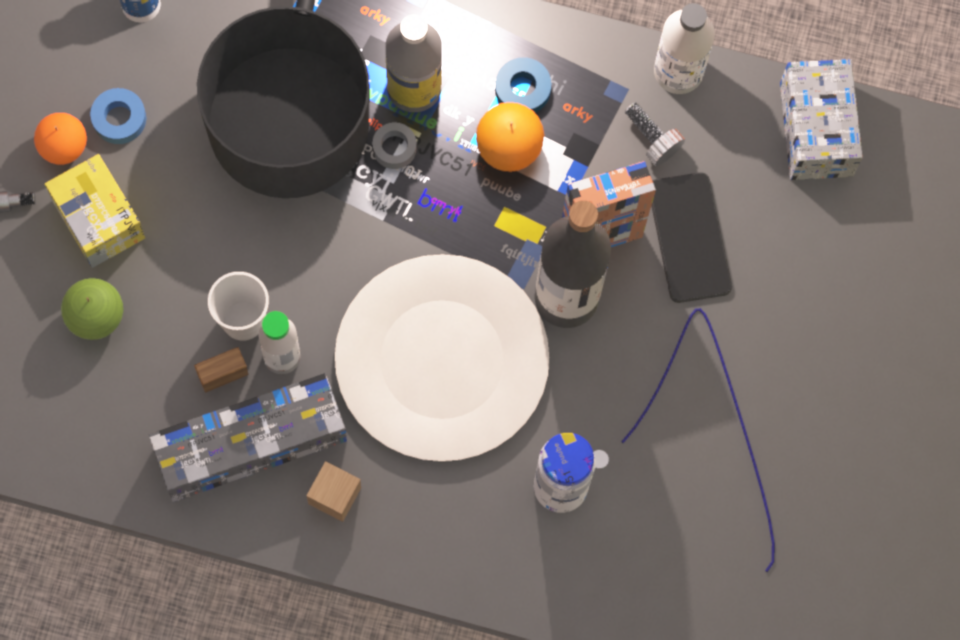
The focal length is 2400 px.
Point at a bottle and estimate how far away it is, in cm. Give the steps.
Location: (684, 49)
Endpoints: (660, 41), (708, 55)
Size in the image = √((708 − 660)² + (55 − 41)²) = 50 px
True size ≈ 5.7 cm
Distance = focal length × true size ÷ size in the image = 2400 × 5.7 ÷ 50 = 273.6 cm
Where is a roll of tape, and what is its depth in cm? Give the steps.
Location: (112, 102)
Endpoints: (118, 88), (118, 143)
Size in the image = 143 − 88 = 55 px
True size ≈ 6.9 cm
Distance = focal length × true size ÷ size in the image = 2400 × 6.9 ÷ 55 = 301.1 cm
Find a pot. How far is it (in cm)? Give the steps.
Location: (285, 100)
Endpoints: (259, 10), (316, 192)
Size in the image = √((316 − 259)² + (192 − 10)²) = 191 px
True size ≈ 22.2 cm
Distance = focal length × true size ÷ size in the image = 2400 × 22.2 ÷ 191 = 279.0 cm
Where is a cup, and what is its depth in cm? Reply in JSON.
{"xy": [239, 304], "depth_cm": 281.3}
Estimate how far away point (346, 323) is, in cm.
279.7
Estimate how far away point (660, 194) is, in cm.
286.0
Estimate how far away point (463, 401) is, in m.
2.786
